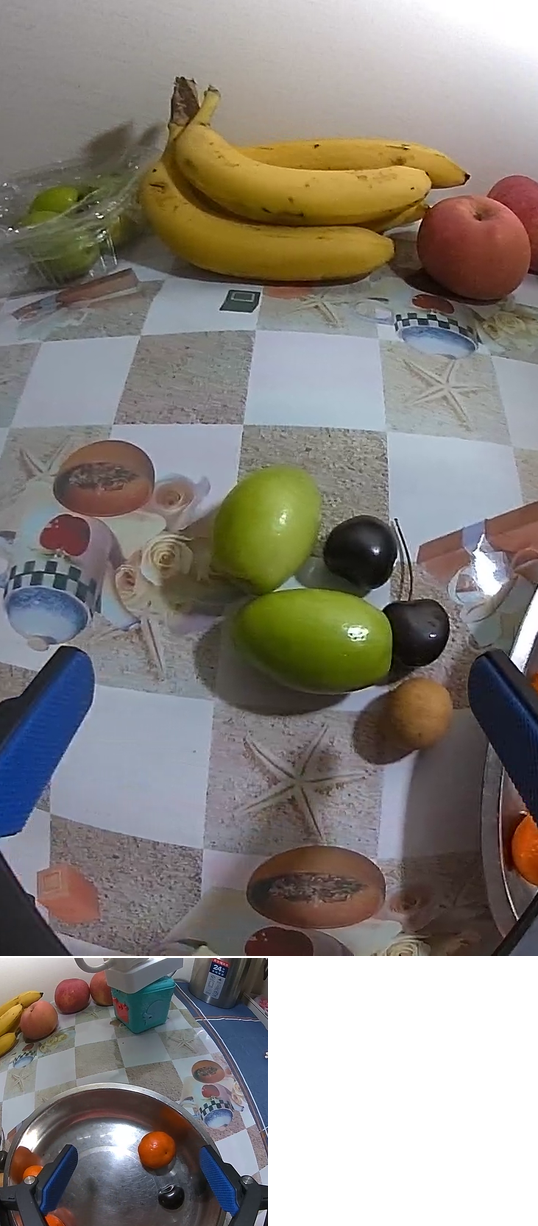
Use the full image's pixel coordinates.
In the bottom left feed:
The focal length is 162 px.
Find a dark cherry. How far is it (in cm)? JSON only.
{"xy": [171, 1196], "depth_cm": 13.4}
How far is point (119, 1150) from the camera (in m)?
0.171
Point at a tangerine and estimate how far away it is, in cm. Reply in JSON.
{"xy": [156, 1149], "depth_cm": 14.4}
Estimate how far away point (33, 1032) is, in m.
0.216
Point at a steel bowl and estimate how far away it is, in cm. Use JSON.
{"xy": [111, 1094], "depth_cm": 16.9}
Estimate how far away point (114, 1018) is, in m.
0.262
